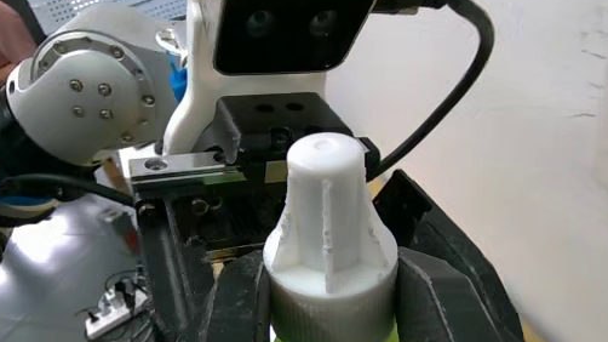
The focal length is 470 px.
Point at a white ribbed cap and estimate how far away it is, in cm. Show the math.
Position in the image: (330, 251)
Edge pixels: (264, 248), (396, 248)
Size in pixels = 396 - 264 = 132 px
Physical size ≈ 2.5 cm
Distance from the camera = focal length * physical size / size in pixels = 470 * 2.5 / 132 = 8.9 cm
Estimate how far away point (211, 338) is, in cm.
6.9
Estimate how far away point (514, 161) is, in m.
0.363
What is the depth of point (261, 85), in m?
0.153
